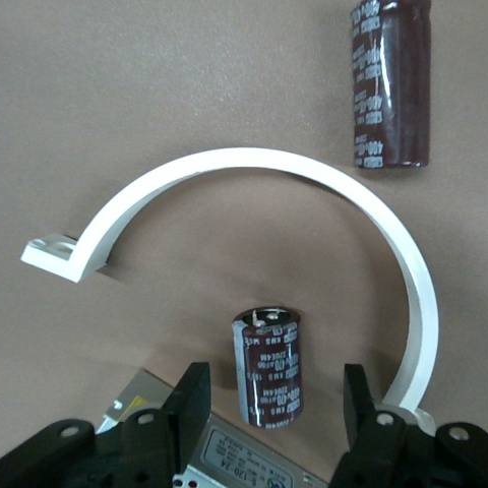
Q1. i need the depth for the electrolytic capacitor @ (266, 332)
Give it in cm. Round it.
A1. 16 cm

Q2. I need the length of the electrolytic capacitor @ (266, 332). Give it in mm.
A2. 52 mm

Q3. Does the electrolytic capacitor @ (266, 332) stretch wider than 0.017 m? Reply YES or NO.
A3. YES

